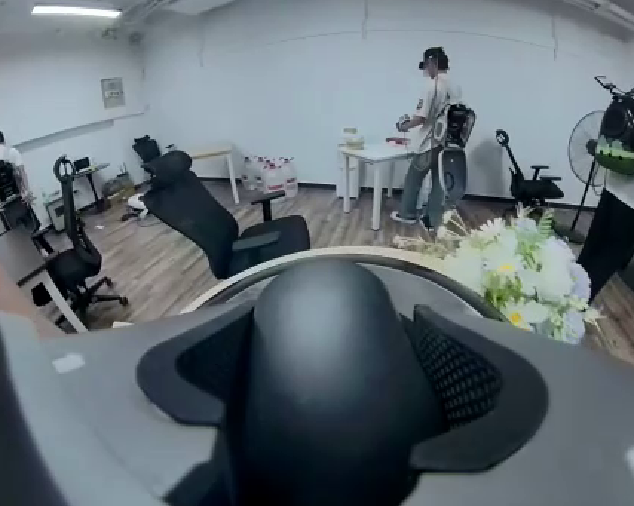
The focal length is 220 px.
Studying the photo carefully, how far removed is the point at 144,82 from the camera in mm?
3129

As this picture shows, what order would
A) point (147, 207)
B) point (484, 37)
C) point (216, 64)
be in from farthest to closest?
1. point (216, 64)
2. point (484, 37)
3. point (147, 207)

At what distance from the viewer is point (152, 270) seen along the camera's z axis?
1.915 m

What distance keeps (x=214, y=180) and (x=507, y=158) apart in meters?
4.770

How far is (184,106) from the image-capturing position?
315.0 centimetres

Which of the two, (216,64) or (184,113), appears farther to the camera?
(184,113)

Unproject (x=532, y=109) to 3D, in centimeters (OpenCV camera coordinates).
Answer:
(264.4, -161.7, 163.6)

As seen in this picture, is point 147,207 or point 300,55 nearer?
point 147,207

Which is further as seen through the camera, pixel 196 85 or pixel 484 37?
pixel 196 85

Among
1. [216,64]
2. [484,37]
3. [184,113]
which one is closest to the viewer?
[484,37]

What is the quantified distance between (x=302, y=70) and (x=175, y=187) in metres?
2.381

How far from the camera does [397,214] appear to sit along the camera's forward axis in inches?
93.28

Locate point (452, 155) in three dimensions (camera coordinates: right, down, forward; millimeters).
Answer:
(1124, -775, 1534)

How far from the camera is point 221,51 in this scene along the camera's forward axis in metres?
2.417

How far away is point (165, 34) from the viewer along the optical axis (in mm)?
2444

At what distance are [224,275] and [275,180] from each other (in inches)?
76.42

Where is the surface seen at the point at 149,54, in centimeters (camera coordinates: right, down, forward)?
(-346.5, -360.1, 274.8)

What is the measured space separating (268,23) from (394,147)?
249.7 centimetres

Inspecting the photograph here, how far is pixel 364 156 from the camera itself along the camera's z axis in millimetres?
1850

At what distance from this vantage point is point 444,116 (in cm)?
135.9

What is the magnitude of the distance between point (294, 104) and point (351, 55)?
99.7 cm

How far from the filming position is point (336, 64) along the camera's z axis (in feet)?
7.021

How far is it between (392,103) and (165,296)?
3.087 meters
